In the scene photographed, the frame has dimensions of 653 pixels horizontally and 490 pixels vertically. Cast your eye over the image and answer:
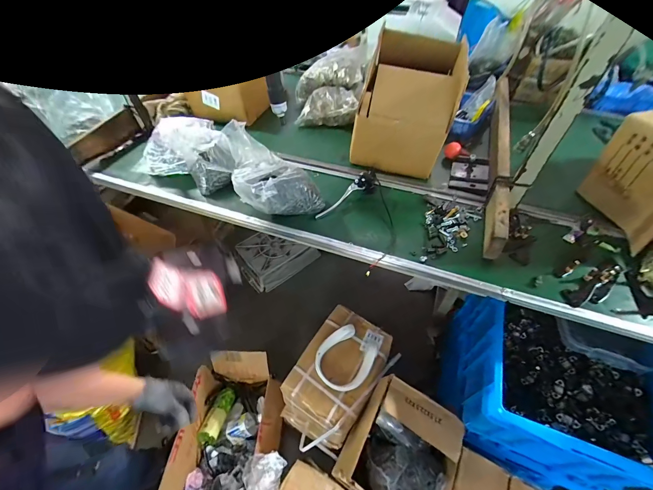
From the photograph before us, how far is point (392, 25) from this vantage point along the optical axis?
100.3cm

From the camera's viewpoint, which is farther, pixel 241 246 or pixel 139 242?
pixel 241 246

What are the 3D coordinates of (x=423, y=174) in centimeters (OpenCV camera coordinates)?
(28.6, -20.8, 86.0)

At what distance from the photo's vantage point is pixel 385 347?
97.9 cm

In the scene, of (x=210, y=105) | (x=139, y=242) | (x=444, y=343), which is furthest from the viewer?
(x=444, y=343)

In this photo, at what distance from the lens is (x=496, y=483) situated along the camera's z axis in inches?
28.11

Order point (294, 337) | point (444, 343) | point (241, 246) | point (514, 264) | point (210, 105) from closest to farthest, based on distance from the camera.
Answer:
point (514, 264)
point (210, 105)
point (444, 343)
point (241, 246)
point (294, 337)

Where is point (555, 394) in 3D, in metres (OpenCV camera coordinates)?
(0.527, 0.345, 0.677)

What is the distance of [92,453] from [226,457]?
44.1 cm

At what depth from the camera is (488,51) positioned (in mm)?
1160

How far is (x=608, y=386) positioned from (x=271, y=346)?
136.2 cm

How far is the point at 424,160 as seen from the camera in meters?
0.839

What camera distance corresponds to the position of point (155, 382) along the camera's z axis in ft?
1.900

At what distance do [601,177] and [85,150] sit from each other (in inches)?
55.54

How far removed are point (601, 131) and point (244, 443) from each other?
5.418 feet

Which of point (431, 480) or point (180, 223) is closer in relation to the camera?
point (431, 480)

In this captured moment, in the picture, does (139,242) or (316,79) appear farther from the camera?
(316,79)

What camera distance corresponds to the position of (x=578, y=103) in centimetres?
55.1

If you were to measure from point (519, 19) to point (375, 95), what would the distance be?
0.724 metres

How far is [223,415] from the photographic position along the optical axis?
1.007 meters

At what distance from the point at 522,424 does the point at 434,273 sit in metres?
0.341

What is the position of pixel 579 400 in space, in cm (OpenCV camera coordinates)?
(56.9, 34.9, 65.9)

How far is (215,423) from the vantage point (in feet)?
3.206
